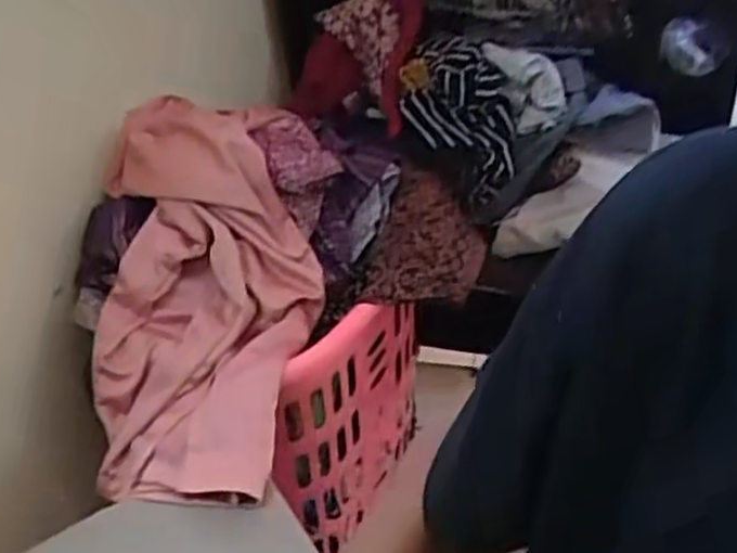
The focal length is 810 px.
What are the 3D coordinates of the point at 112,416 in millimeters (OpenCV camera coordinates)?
(-283, 155, 891)

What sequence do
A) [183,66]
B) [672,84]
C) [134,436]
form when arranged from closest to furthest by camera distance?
[134,436]
[183,66]
[672,84]

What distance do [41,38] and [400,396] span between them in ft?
2.195

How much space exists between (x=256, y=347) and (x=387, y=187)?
0.306 meters

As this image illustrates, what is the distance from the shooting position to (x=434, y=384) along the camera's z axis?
1.356 meters

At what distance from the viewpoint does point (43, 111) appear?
3.942 feet

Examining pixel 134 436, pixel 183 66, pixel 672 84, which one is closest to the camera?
pixel 134 436

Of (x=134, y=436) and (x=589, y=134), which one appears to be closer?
(x=134, y=436)

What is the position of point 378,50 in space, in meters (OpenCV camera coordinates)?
(0.018, -0.389, 1.387)

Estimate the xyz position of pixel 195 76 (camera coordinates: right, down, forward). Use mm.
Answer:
(-243, -280, 1132)

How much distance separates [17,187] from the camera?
134.9cm

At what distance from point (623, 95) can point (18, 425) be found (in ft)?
3.207

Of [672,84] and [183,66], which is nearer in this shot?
[183,66]

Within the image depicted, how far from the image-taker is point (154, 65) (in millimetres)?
1065

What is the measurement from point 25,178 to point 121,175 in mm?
475

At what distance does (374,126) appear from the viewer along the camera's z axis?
4.464 ft

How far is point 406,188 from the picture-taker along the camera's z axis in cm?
103.5

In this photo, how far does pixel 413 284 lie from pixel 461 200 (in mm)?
405

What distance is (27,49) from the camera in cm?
105.9

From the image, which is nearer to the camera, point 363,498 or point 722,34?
point 363,498

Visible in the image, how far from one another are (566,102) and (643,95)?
0.409 ft

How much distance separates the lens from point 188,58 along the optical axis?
1067 millimetres

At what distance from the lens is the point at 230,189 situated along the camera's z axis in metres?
0.941
